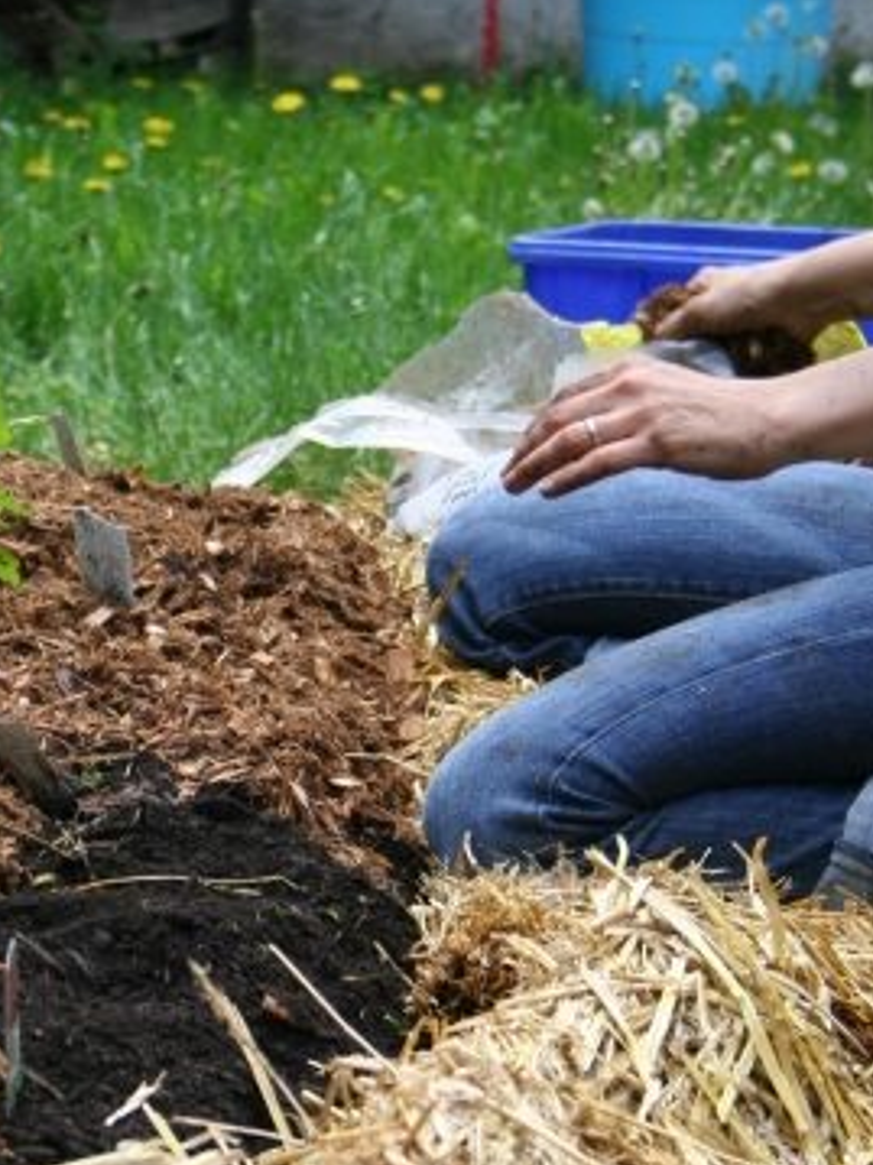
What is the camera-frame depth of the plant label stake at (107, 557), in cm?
358.4
